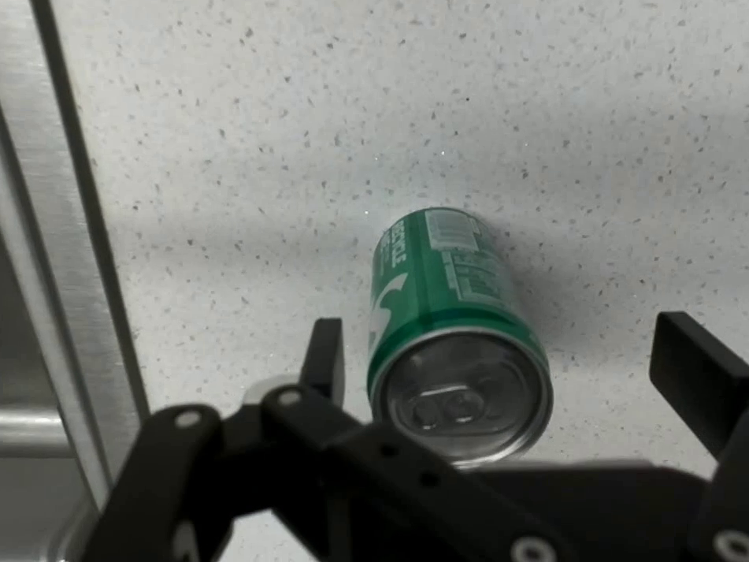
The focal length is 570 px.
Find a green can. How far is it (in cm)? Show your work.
Location: (451, 297)
Endpoints: (368, 336), (537, 336)
Span in the image = 537 - 368 = 169 px
Actual span ~ 5.1 cm
Depth = focal length * actual span / span in the image = 570 * 5.1 / 169 = 17.2 cm
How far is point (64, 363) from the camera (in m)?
0.29
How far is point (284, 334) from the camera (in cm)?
28.5
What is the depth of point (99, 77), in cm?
22.9
